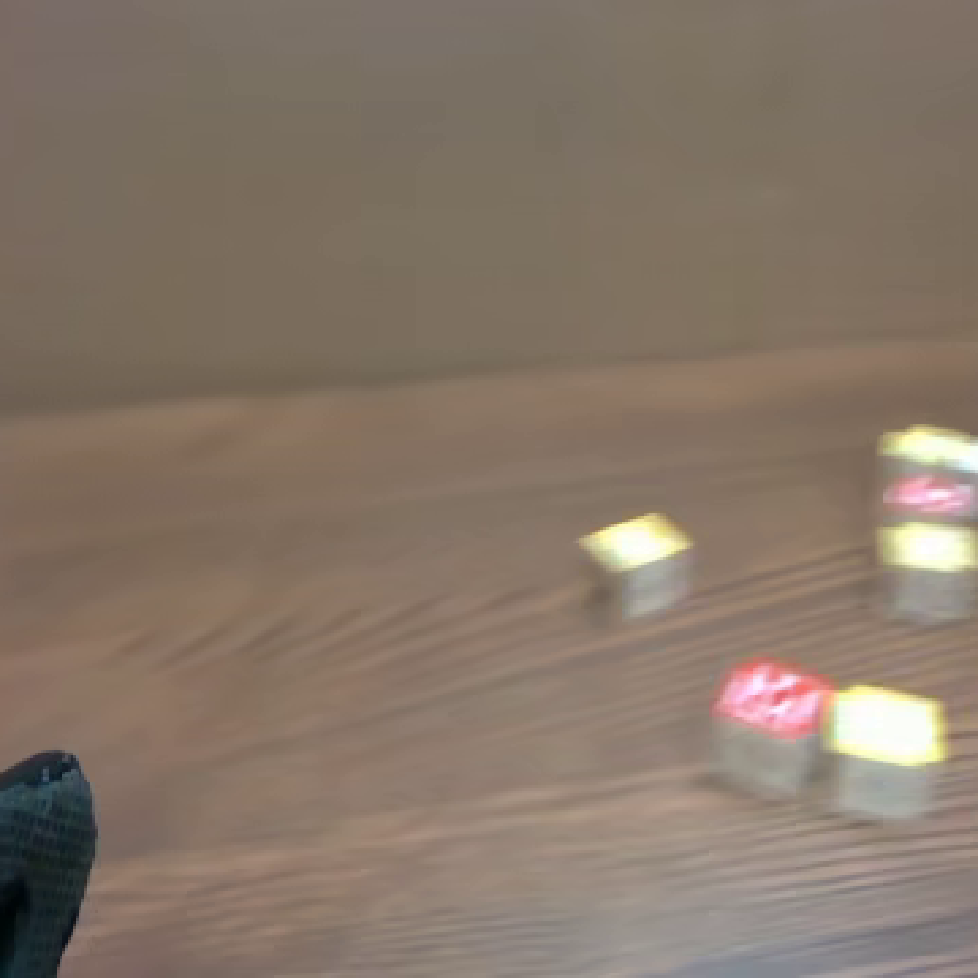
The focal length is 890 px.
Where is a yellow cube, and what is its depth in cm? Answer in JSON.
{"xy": [639, 552], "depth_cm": 38.6}
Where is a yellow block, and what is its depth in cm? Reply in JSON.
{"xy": [881, 723], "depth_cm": 29.6}
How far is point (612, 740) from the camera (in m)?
0.33
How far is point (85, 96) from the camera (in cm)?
51.2
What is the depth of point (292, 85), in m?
0.53
